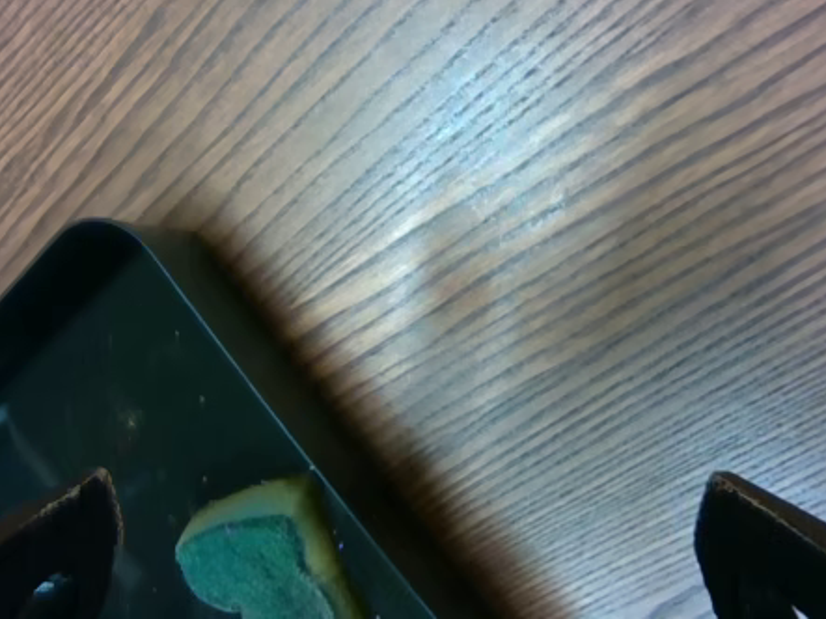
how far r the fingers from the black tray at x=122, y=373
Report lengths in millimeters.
194 mm

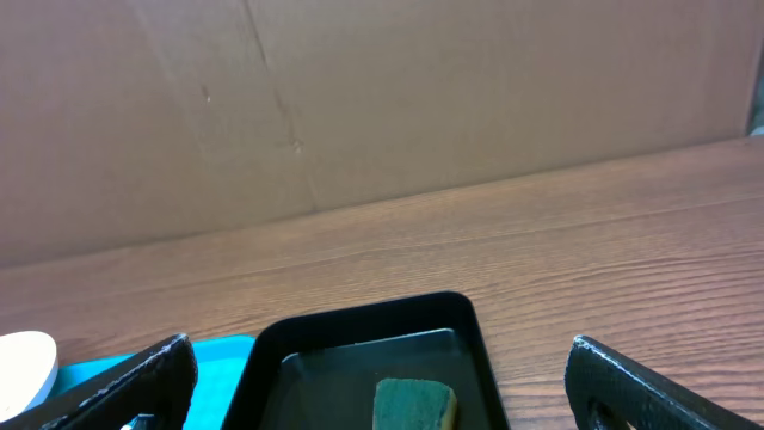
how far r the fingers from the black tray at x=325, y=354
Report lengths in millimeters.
276 mm

